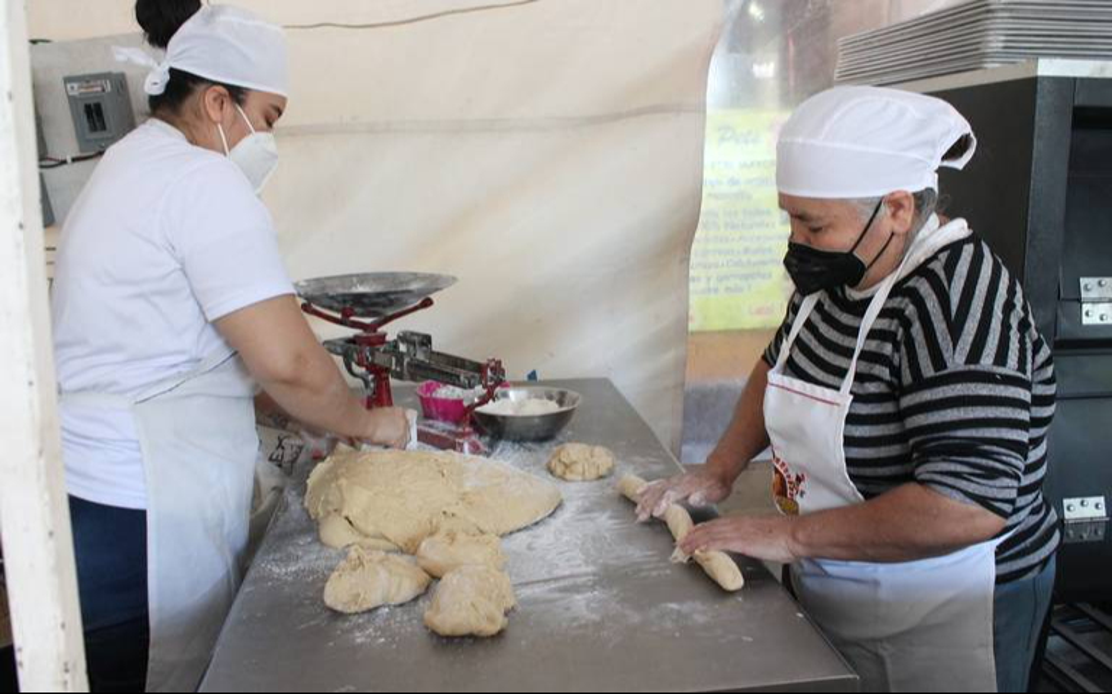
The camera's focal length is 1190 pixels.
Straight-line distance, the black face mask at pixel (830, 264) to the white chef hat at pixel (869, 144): 0.16 m.
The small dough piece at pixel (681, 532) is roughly 0.05 m across.
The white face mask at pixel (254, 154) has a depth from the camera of 1.62 m.
